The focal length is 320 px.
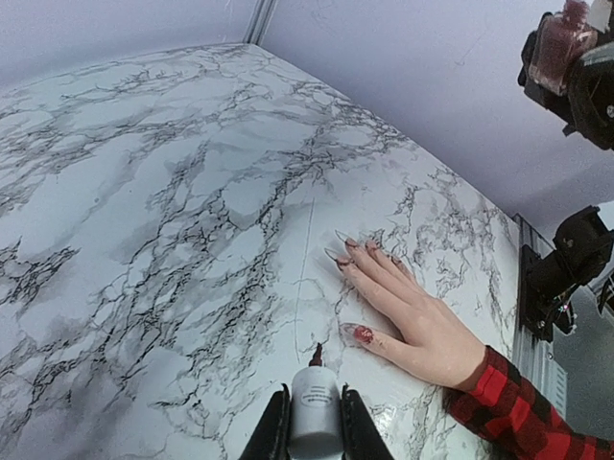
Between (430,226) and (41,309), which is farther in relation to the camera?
(430,226)

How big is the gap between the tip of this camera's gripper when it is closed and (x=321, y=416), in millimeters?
20

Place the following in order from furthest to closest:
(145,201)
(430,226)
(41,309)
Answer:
(430,226)
(145,201)
(41,309)

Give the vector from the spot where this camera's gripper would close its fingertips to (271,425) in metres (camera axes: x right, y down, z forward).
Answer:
(-0.011, -0.008, -0.024)

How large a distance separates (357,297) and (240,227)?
12.3cm

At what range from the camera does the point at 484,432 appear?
0.737ft

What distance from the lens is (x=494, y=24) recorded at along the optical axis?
0.438m

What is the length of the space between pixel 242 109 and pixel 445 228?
0.328 m

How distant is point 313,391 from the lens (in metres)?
0.086

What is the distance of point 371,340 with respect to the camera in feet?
0.787

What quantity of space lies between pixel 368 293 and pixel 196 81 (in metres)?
0.403

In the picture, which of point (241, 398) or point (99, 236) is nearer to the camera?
point (241, 398)

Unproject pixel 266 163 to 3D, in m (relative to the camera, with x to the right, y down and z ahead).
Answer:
(-0.054, -0.084, 0.365)

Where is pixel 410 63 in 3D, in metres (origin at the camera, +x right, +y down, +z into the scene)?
(0.192, -0.343, 0.562)

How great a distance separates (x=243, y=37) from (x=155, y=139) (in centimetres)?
49.8

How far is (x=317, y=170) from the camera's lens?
1.284 feet

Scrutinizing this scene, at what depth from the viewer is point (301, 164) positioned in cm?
38.9

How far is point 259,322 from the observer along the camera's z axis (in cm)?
23.5

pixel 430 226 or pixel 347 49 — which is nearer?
pixel 430 226

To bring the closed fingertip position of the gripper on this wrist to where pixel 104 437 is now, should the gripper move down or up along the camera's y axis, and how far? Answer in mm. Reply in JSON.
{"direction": "down", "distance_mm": 67}

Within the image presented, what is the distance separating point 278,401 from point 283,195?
273 millimetres

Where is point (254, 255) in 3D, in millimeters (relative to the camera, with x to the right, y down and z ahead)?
(-50, 16, 275)

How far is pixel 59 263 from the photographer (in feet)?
0.642

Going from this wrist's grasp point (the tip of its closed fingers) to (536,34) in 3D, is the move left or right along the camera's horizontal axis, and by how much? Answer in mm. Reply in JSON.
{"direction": "right", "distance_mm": 103}

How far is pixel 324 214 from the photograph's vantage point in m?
0.344

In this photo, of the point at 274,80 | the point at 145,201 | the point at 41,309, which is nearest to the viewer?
the point at 41,309

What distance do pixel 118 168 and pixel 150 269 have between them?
12.5 cm
